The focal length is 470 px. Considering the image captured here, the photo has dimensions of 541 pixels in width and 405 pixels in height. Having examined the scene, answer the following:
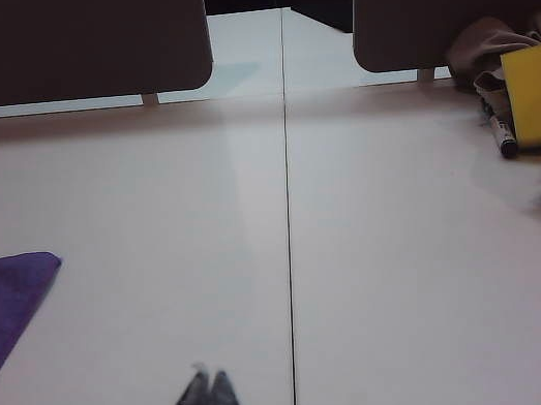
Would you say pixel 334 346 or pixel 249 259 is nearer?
pixel 334 346

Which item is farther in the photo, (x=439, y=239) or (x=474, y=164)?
(x=474, y=164)

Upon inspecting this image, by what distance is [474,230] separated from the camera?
1.206 feet

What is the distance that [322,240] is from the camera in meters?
0.374

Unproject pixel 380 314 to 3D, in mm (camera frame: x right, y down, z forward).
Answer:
(69, 71, 301)

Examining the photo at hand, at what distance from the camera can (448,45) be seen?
0.632 meters

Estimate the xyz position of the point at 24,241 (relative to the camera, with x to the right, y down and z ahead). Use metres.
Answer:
(-0.215, 0.034, 0.408)

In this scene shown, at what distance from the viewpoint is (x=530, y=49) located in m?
0.475

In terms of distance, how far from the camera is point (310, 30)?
41.29 inches

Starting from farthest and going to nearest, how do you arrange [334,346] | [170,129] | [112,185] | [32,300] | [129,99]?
[129,99] > [170,129] > [112,185] > [32,300] > [334,346]

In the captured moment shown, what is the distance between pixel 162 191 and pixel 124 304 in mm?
157

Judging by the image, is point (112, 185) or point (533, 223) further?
point (112, 185)

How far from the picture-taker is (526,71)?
470 millimetres

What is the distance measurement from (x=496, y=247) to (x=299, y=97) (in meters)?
0.388

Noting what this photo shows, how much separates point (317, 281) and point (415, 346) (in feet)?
0.261

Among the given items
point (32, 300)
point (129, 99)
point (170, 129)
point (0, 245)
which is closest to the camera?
point (32, 300)

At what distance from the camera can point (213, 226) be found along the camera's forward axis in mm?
403

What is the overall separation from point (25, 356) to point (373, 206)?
0.934ft

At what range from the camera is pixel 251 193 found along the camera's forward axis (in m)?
0.446

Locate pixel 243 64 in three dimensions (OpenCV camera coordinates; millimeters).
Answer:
(-49, -252, 854)

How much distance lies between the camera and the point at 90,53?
0.639 m

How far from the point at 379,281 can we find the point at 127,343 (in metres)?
0.171

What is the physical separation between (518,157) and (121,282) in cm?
38.2
